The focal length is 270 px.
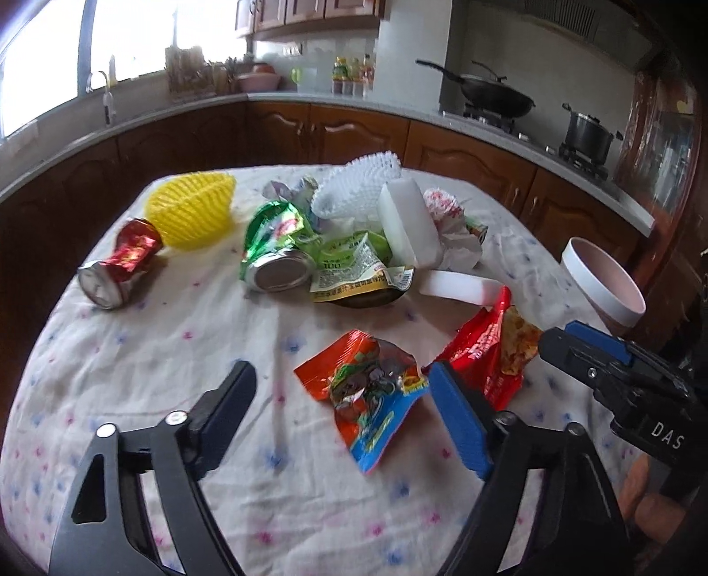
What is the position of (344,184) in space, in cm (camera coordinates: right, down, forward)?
(0.4, -9.7, 23.7)

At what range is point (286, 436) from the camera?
0.461 ft

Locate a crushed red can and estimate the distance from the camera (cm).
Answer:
(120, 270), 17.5 cm

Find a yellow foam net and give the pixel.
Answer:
[195,213]

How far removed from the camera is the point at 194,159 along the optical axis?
106.2 centimetres

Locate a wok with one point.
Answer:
[491,98]

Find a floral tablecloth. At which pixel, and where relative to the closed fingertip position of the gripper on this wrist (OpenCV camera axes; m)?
(186, 355), offset (-0.111, 0.011, 0.040)

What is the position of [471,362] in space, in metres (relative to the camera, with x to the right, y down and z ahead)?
(0.079, 0.042, 0.148)

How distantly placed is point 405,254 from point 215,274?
16.9cm

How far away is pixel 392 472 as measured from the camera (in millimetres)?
129

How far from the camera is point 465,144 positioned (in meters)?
0.715

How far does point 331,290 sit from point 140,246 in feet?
0.639

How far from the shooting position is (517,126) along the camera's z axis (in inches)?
35.69

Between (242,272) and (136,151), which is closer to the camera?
(242,272)

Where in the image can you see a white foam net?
[354,191]

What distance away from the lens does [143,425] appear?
0.126 meters

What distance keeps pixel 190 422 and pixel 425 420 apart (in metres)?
0.138

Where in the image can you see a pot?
[589, 129]

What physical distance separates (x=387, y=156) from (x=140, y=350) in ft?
0.874

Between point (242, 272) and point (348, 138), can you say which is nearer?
point (242, 272)

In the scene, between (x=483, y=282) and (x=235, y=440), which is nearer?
(x=235, y=440)

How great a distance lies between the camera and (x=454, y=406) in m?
0.085

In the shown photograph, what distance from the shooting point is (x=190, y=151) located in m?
1.031
